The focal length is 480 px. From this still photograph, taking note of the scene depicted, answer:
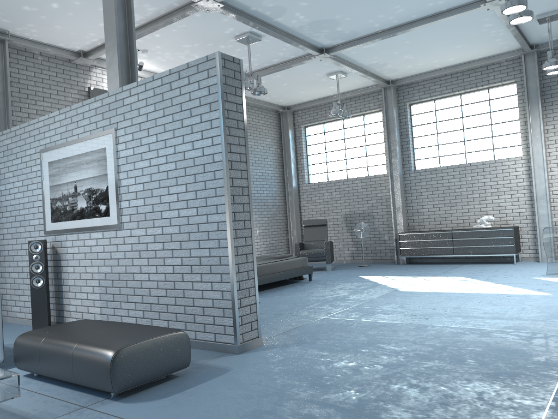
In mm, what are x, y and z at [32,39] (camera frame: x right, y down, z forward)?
(-3625, -2503, 7104)

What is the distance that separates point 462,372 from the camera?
311 centimetres

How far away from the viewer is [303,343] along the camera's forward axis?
13.6 feet

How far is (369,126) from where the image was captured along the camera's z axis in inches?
448

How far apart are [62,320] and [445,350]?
4.18m

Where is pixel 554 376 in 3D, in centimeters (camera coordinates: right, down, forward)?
(167, 101, 292)

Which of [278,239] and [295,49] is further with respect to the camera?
[278,239]

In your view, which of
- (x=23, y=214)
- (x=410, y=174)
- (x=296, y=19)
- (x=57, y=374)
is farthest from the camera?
(x=410, y=174)

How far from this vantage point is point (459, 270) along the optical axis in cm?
851

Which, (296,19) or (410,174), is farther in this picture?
(410,174)

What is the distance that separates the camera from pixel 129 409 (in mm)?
2863

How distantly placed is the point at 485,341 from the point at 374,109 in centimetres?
802

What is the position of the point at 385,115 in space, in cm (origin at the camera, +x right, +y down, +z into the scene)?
(234, -205, 1061)

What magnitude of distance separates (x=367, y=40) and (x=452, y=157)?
144 inches

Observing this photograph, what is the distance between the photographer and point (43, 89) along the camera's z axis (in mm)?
7443

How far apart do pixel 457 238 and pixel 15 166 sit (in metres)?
7.74

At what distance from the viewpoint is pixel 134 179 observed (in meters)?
4.70

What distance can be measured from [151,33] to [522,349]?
6332 mm

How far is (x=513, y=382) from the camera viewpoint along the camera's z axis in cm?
287

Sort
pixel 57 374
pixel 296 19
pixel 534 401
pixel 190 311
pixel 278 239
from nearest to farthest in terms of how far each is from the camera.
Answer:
1. pixel 534 401
2. pixel 57 374
3. pixel 190 311
4. pixel 296 19
5. pixel 278 239

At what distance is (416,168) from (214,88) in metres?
7.54

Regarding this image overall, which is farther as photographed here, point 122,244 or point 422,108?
point 422,108

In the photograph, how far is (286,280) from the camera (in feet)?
29.3
